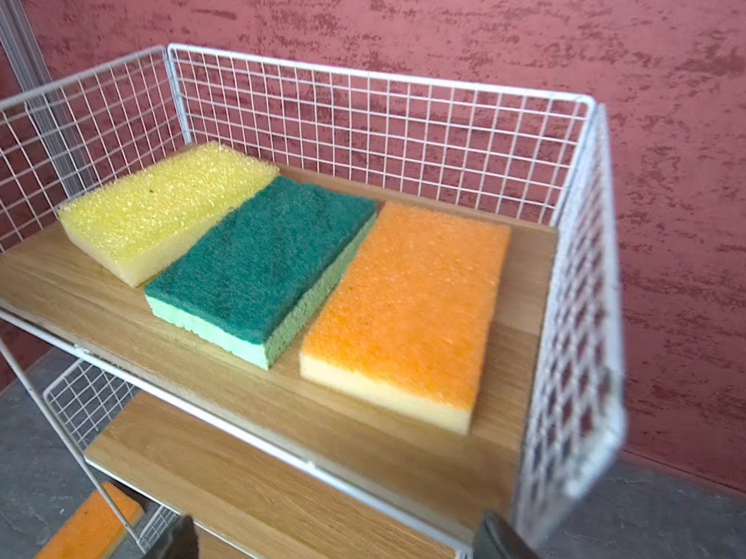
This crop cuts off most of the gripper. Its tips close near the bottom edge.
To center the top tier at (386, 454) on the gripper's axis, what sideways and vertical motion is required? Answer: Move the gripper 2.3 centimeters to the right and 3.2 centimeters down.
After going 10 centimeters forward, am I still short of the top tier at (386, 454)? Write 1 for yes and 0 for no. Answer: 0
